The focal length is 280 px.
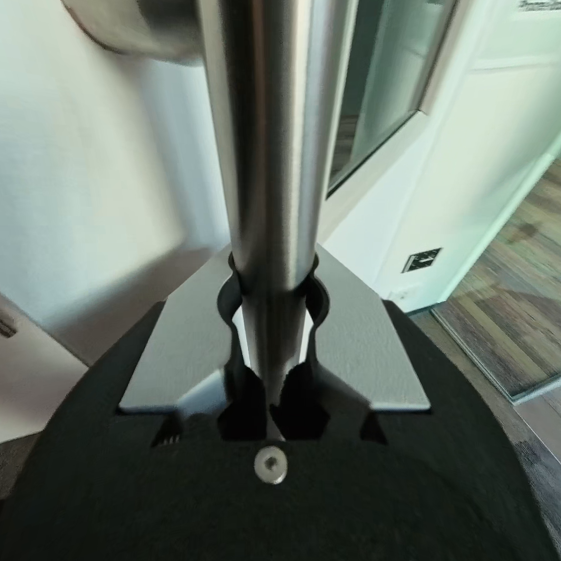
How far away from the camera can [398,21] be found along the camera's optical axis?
470 millimetres

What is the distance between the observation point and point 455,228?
1.12 m

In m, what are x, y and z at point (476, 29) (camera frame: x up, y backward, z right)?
(0.545, -0.590, 0.423)

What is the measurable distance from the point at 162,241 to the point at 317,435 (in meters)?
0.11

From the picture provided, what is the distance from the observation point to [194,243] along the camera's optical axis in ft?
0.45

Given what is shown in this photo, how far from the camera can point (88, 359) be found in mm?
125

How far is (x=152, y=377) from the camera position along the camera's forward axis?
7.0cm

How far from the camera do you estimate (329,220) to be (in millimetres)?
295

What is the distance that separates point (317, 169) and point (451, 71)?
2.763 feet

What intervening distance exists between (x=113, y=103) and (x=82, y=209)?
0.116ft

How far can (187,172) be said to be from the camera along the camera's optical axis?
0.11 meters

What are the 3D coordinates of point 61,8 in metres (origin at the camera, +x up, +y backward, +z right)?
(0.067, -0.065, -0.054)

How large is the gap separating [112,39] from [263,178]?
5.3cm

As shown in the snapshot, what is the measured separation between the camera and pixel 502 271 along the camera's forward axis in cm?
189.0

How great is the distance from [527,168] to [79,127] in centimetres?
135.8

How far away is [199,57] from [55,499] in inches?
3.83

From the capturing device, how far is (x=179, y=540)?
0.04 meters

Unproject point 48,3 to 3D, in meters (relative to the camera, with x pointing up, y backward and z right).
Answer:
(0.067, -0.064, -0.056)
